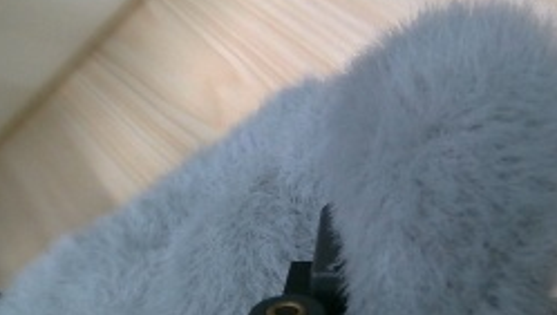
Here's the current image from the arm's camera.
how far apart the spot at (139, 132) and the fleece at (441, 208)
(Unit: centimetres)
20.7 centimetres
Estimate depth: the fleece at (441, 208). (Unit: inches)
2.9 inches
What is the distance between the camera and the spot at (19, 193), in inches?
10.8 inches
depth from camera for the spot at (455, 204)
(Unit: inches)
2.8 inches
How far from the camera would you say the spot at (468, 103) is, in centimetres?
7.8 centimetres
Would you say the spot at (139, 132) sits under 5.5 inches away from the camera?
nope
